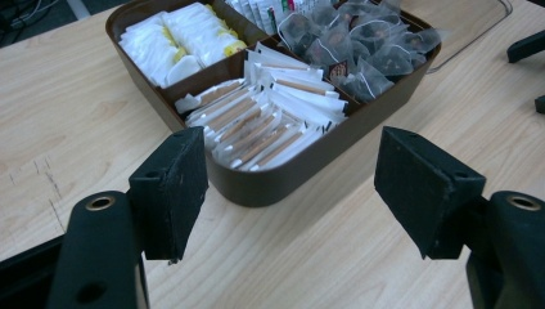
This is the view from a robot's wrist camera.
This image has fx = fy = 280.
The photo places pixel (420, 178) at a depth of 8 cm.
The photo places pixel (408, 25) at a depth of 28 cm.
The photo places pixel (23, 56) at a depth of 34 cm.
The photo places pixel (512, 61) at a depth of 34 cm.
